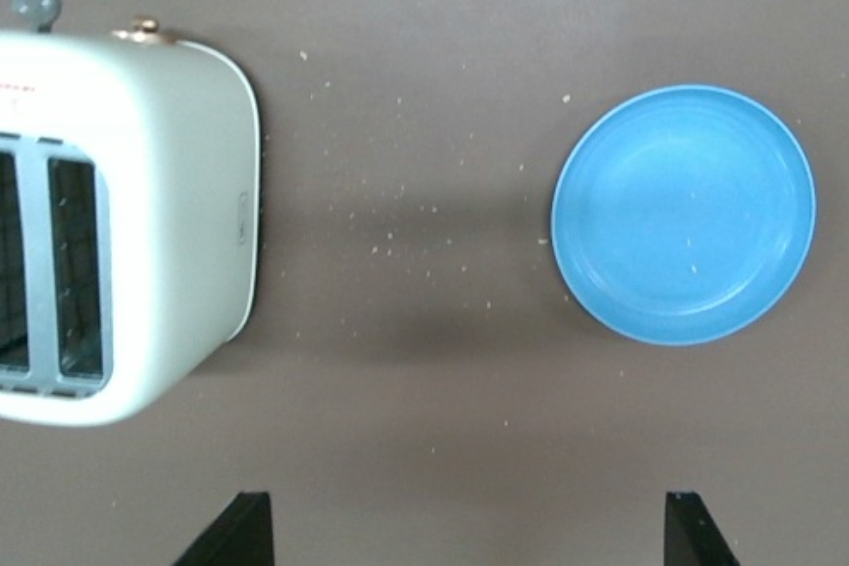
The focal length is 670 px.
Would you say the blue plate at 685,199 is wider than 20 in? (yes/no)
no
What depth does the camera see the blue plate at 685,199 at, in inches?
Close to 20.2 in.
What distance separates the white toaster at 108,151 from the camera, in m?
Looks like 0.344 m.
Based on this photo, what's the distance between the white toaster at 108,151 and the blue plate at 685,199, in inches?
Looks like 15.1 in.
